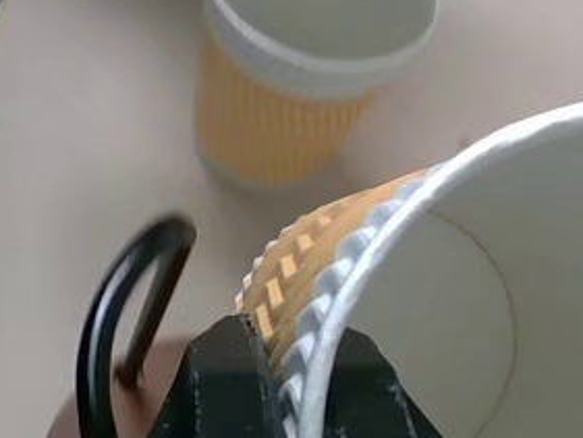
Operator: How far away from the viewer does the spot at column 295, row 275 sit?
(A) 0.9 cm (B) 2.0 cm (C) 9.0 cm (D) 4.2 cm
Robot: (C) 9.0 cm
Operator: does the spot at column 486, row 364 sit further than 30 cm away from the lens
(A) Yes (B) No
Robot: (B) No
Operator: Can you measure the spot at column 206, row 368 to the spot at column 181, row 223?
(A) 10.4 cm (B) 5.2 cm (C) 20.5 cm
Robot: (A) 10.4 cm
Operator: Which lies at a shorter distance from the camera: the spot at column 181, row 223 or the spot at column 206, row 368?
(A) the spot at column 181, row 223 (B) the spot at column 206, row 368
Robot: (B) the spot at column 206, row 368
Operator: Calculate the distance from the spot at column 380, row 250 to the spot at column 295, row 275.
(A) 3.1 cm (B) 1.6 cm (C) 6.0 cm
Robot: (B) 1.6 cm
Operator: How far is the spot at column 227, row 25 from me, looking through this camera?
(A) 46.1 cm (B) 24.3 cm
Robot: (B) 24.3 cm
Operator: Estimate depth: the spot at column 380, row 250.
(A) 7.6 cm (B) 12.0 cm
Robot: (A) 7.6 cm
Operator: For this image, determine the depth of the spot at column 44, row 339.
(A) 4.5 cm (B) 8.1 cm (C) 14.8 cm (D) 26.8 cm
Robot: (D) 26.8 cm
